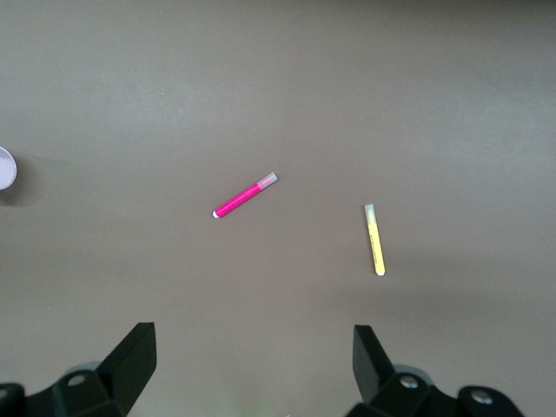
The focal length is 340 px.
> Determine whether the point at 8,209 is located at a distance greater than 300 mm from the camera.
Yes
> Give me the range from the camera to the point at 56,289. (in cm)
It's roughly 64.3 cm from the lens.
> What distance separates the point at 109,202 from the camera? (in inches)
About 24.3 in.
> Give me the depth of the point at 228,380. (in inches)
Somewhere near 26.0 in.
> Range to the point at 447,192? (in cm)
Estimated at 59.6 cm.
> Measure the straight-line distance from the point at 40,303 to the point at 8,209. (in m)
approx 0.189 m
